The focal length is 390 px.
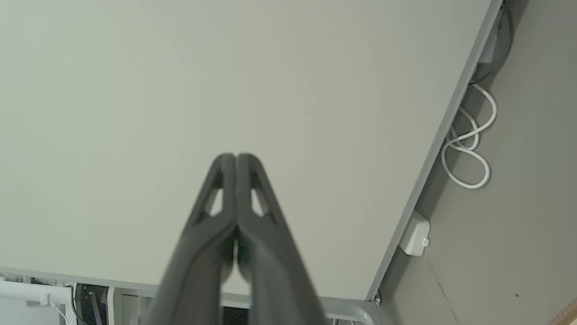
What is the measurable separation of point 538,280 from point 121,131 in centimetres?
77.5

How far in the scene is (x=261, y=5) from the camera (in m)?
0.662

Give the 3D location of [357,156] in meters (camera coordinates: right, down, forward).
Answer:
(0.141, -0.013, 0.844)

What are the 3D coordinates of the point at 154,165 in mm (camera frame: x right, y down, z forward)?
(-285, 7, 803)

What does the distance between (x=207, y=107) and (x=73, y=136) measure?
0.284 metres

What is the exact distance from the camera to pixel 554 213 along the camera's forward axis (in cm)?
64.7

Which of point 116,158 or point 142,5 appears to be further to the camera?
point 116,158

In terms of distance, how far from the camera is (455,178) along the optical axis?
2.931 feet

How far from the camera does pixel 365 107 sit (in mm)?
787

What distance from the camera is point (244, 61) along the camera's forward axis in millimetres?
709

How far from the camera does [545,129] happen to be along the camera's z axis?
67.9cm

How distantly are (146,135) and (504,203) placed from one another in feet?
2.254

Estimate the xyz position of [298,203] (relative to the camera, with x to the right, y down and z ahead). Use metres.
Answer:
(0.018, 0.092, 0.893)

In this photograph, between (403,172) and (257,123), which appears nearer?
(257,123)

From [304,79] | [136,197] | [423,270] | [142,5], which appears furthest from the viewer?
[423,270]

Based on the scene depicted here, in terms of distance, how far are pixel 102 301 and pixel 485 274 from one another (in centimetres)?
102.0

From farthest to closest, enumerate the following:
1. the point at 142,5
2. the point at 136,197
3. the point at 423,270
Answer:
the point at 423,270
the point at 136,197
the point at 142,5

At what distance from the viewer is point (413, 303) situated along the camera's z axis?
1007 millimetres

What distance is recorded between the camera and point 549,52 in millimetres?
684

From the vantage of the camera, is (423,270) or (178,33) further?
(423,270)

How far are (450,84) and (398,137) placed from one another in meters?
0.140

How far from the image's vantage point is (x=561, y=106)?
65.2 cm

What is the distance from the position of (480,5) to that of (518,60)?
0.129m
